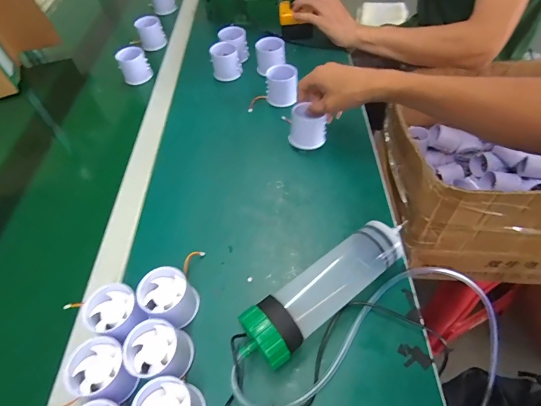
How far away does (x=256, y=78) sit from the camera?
672 mm

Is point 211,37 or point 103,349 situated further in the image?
point 211,37

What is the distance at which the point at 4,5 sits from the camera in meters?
0.68

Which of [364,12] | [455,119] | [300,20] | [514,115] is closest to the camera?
[514,115]

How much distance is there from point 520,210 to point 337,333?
13.15 inches

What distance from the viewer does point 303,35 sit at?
736 millimetres

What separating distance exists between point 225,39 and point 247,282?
49.4 centimetres

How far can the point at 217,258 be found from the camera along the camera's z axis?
1.432ft

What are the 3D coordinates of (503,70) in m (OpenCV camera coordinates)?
(0.448, -0.255, 0.657)

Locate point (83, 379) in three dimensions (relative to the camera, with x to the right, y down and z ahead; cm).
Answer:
(-17.7, 16.7, 32.4)

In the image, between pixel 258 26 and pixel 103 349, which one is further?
pixel 258 26

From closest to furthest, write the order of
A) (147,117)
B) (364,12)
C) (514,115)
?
1. (514,115)
2. (147,117)
3. (364,12)

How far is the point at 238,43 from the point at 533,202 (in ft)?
1.86

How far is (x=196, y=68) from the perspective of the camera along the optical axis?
700mm

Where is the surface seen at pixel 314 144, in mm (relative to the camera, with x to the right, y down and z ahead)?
(69, -91, 537)

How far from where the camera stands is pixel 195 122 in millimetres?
605

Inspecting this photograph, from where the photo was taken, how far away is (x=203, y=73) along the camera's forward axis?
687 millimetres

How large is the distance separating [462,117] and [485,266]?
0.34m

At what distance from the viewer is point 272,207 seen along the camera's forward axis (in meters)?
0.48

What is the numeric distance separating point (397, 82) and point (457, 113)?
0.08 meters

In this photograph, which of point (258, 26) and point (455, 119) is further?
point (258, 26)

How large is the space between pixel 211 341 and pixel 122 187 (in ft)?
0.92

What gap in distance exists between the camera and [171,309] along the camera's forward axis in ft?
1.18
